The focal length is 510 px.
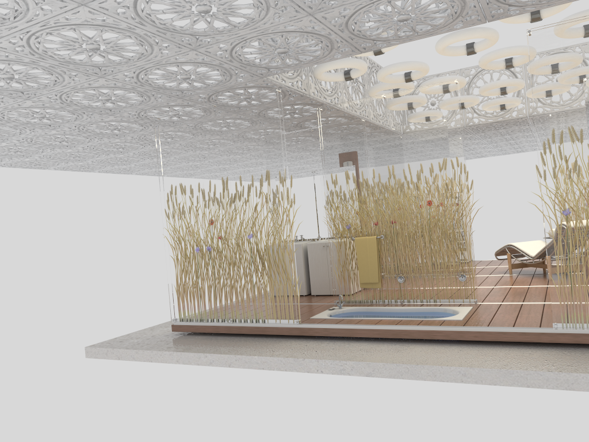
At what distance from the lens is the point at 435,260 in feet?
20.0

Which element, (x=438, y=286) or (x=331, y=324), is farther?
(x=438, y=286)

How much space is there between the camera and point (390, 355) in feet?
15.2

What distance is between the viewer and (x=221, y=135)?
596cm

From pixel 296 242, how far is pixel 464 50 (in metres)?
3.73

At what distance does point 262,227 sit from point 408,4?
274 cm

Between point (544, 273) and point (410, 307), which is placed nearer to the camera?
point (410, 307)

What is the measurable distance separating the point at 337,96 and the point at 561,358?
16.4ft

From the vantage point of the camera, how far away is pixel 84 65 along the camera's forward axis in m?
4.91

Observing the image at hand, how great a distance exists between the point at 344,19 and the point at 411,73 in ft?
10.5

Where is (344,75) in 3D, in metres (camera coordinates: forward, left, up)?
(6.91, -0.67, 1.98)

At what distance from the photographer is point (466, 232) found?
5.92m

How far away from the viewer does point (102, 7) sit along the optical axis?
3703 millimetres

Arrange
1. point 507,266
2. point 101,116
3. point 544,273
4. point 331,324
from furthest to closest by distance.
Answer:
point 507,266, point 544,273, point 101,116, point 331,324

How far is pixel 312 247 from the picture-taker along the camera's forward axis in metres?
7.62

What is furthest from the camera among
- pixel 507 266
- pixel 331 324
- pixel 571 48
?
pixel 507 266

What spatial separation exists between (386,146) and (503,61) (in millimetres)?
2280

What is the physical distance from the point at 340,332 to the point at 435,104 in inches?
114

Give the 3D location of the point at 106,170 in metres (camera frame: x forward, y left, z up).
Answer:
(12.36, 4.56, 1.23)

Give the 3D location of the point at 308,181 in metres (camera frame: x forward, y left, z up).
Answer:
(8.21, -0.23, 0.63)

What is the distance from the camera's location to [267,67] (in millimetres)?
5451

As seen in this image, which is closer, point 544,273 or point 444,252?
point 444,252

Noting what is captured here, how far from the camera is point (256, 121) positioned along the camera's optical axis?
18.8 feet
